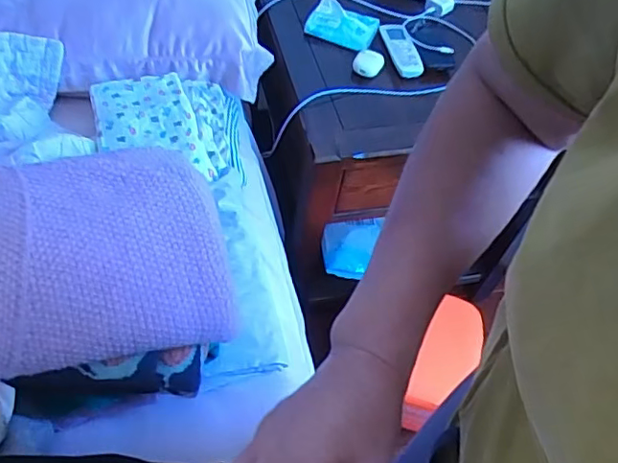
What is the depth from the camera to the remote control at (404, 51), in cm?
108.2
